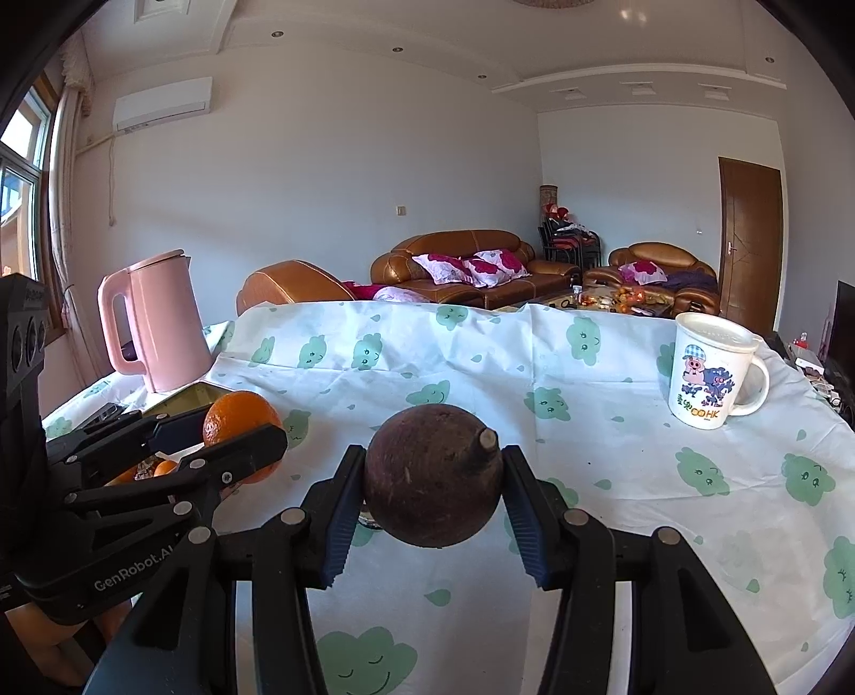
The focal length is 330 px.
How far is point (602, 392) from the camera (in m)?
0.33
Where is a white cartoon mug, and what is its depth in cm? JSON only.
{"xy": [714, 350], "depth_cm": 21.0}
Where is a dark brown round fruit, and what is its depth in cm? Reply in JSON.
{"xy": [432, 486], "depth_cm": 9.1}
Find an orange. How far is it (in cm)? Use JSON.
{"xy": [235, 414], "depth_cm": 13.4}
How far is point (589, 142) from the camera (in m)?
3.25
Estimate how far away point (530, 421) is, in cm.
28.3
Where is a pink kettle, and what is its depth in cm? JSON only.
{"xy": [173, 355], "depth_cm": 40.2}
